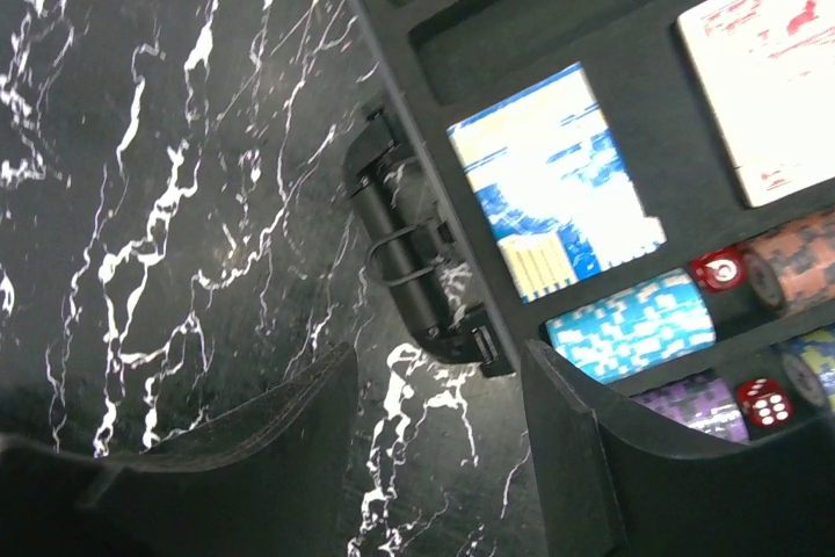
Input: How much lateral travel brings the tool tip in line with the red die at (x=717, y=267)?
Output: Right: 13 centimetres.
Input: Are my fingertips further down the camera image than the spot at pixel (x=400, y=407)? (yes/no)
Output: No.
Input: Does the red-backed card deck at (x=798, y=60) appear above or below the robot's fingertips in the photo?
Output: Above.
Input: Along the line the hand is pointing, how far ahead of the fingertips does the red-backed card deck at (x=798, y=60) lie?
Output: 12 centimetres.
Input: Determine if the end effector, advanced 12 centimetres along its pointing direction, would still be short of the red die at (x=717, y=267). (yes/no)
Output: No.
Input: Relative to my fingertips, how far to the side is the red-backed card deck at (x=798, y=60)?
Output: Right: 15 centimetres.
